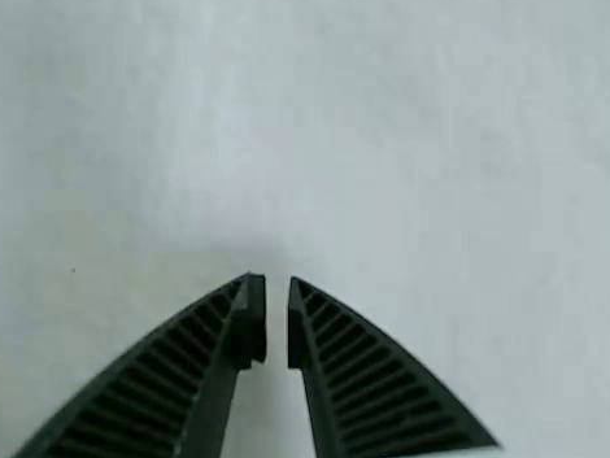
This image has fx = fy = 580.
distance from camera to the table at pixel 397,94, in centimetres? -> Around 14.2 centimetres.
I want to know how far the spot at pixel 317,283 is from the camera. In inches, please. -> It's 5.6 inches away.
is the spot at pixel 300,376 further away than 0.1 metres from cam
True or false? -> True
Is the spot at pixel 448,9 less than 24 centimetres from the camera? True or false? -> True
